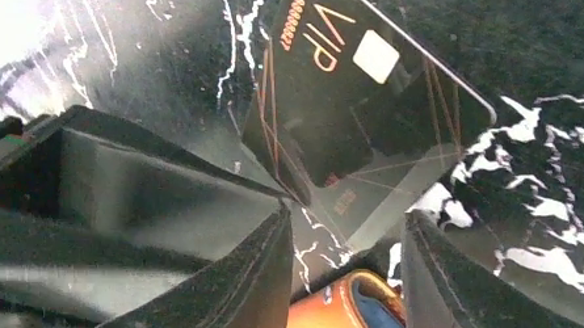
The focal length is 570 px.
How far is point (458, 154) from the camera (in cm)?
12.5
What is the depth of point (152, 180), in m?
0.183
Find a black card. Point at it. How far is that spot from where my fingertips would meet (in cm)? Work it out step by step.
Where the fingertips would meet: at (345, 217), depth: about 14.9 cm
Black card: at (369, 116), depth: about 13.7 cm
Ahead = object depth - fingertip depth = 13.7 - 14.9 = -1.2 cm
Right of the fingertips: about 0.6 cm
Down from the fingertips: about -2.6 cm
Straight-line distance = sqrt(ahead^2 + right^2 + down^2) = sqrt((-1.2)^2 + 0.6^2 + (-2.6)^2) = 2.9 cm
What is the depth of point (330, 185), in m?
0.167
